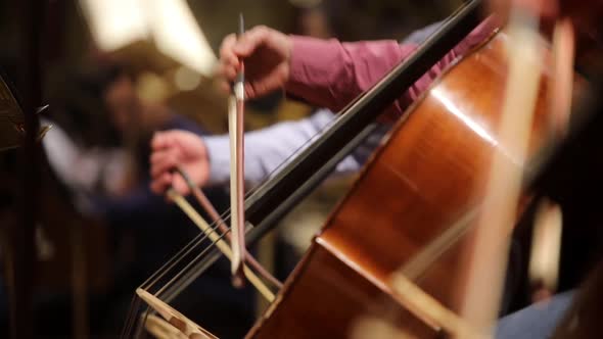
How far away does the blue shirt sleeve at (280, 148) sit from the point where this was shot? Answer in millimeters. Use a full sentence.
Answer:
Measured from the camera, the blue shirt sleeve at (280, 148) is 1912 millimeters away.
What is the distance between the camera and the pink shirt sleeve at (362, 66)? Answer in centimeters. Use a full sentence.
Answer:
The pink shirt sleeve at (362, 66) sits 157.8 centimeters from the camera.
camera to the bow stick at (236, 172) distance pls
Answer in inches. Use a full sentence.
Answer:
Looking through the camera, the bow stick at (236, 172) is about 54.2 inches away.
